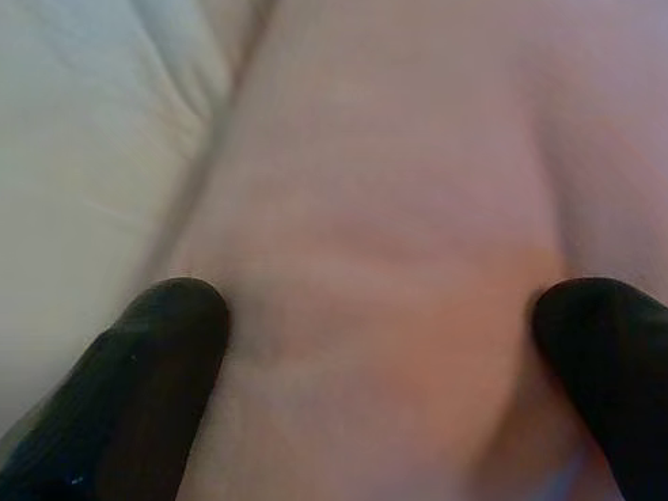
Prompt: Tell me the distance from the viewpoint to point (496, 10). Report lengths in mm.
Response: ~108 millimetres

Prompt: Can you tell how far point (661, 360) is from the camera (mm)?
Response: ~73 millimetres

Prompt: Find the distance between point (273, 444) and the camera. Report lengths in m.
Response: ~0.088 metres

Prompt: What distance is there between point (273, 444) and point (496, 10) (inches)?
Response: ~3.5 inches

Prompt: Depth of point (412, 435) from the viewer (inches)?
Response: ~3.5 inches

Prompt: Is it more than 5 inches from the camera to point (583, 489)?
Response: No

